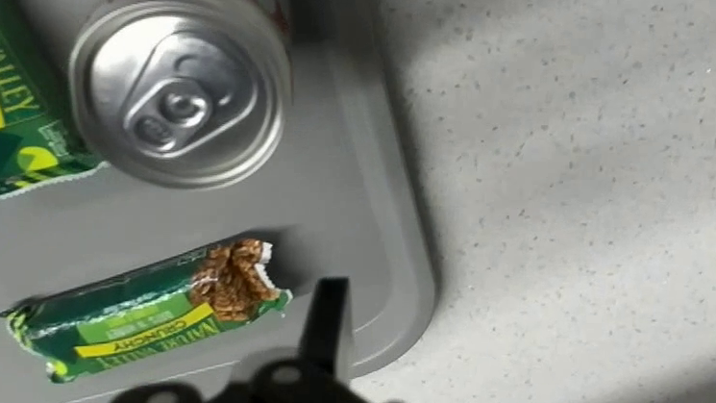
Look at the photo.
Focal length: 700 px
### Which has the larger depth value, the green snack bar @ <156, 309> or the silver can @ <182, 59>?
It would be the green snack bar.

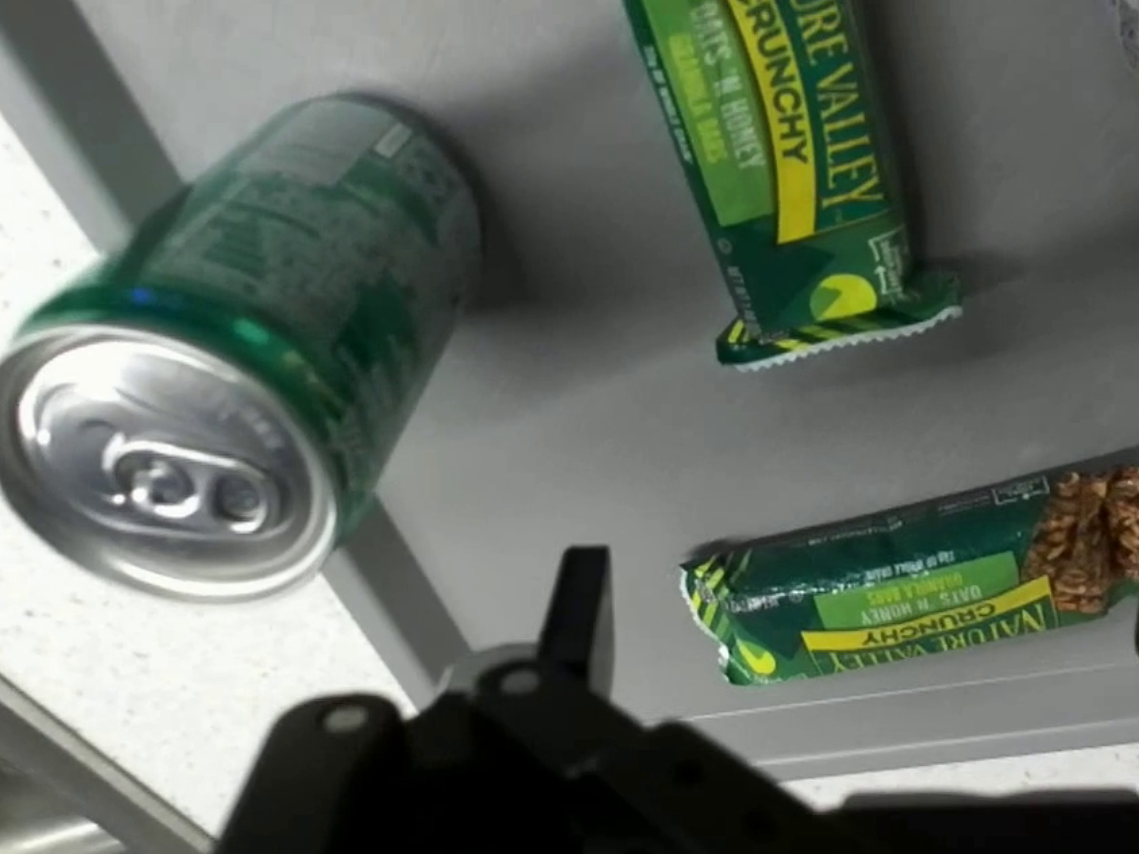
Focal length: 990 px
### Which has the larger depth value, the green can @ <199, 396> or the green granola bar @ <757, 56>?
It would be the green granola bar.

